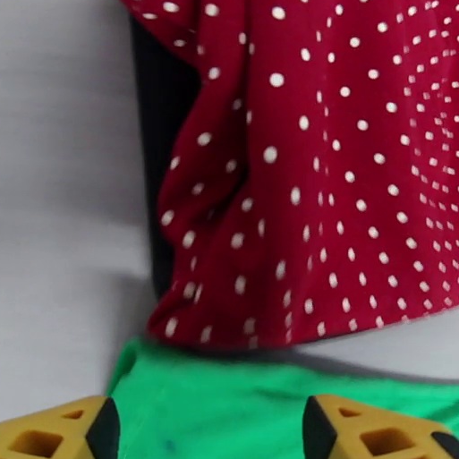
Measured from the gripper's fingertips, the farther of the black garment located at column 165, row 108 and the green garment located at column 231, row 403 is the black garment.
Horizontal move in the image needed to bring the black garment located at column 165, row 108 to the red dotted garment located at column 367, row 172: right.
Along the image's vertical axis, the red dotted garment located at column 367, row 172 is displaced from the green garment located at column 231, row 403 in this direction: up.
